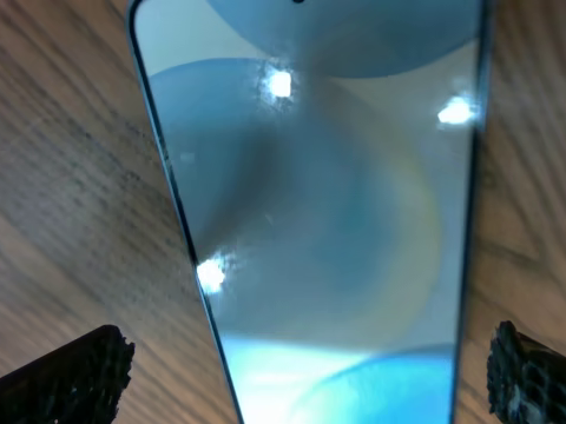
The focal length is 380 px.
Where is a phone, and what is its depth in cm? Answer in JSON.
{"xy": [316, 94], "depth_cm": 8.6}
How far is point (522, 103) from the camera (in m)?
0.09
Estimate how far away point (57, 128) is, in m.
0.10
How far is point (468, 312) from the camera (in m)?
0.12
